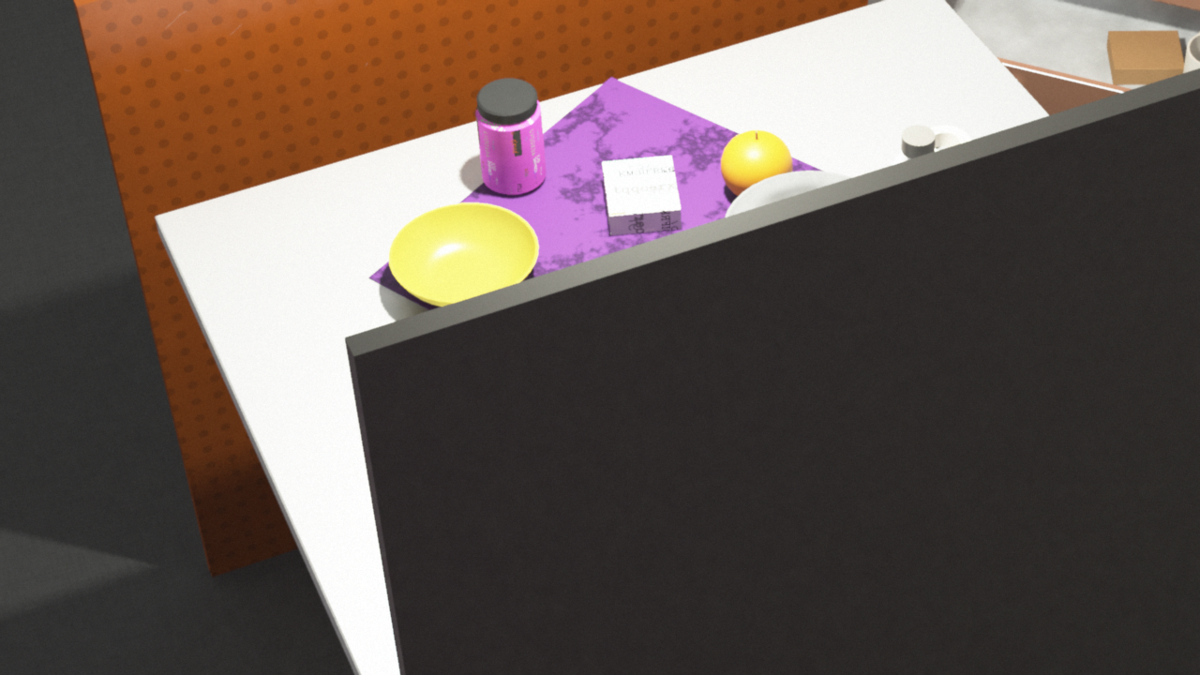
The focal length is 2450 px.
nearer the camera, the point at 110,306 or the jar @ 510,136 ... The jar @ 510,136
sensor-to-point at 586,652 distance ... 6.2 feet
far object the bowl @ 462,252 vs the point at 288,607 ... The point at 288,607
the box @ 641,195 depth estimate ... 8.5 feet
